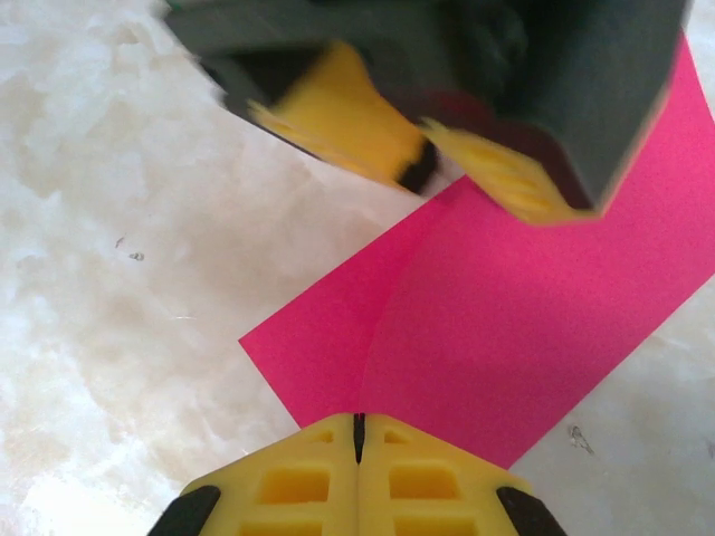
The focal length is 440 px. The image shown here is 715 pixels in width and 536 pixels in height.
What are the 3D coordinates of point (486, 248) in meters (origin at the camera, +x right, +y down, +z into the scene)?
(0.052, -0.010, 0.176)

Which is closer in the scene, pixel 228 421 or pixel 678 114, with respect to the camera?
pixel 228 421

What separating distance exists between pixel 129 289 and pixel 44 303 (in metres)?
0.032

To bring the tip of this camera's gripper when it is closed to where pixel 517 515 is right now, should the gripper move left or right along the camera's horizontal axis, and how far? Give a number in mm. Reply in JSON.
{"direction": "right", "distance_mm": 20}

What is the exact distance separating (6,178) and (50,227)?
0.031m

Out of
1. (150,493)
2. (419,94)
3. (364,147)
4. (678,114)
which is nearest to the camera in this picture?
(419,94)

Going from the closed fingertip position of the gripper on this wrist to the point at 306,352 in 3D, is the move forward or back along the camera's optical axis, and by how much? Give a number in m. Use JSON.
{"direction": "forward", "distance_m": 0.070}

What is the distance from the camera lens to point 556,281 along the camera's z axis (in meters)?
0.173

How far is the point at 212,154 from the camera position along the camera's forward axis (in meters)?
0.186

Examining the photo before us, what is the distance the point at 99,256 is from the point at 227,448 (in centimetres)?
9.0

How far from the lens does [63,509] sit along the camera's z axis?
145 mm

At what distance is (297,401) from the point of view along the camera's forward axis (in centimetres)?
15.8

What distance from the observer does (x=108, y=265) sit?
0.560 ft

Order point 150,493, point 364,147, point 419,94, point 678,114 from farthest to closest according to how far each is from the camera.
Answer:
point 678,114
point 150,493
point 364,147
point 419,94

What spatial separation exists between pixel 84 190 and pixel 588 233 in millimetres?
208

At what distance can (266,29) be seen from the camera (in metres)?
0.065

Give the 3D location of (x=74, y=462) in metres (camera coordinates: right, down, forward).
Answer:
(-0.098, 0.065, 0.150)

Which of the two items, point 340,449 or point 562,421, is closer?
point 340,449

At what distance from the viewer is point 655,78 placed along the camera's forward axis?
6.9 centimetres

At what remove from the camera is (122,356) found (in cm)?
16.1

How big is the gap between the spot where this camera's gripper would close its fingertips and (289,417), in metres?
0.070

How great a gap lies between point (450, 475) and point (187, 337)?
0.123 meters

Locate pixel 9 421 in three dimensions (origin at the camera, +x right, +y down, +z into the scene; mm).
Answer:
(-122, 52, 153)

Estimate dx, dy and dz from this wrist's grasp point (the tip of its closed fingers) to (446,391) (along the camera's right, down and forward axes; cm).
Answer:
(3.2, 0.8, 6.7)

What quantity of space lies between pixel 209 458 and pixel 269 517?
107mm

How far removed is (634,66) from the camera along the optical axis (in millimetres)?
63

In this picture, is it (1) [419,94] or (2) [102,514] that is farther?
(2) [102,514]
